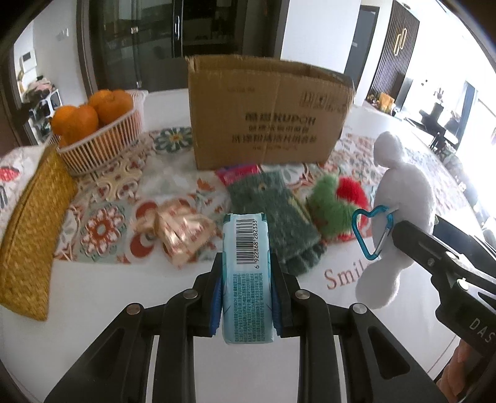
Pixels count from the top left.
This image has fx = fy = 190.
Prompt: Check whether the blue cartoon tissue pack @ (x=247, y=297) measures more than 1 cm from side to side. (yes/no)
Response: Yes.

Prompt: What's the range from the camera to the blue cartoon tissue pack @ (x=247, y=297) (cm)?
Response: Around 8.7 cm.

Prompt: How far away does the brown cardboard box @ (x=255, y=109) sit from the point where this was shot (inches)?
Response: Around 8.4 in.

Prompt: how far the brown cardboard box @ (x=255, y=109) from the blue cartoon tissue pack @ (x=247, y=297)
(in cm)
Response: Around 21.1 cm.

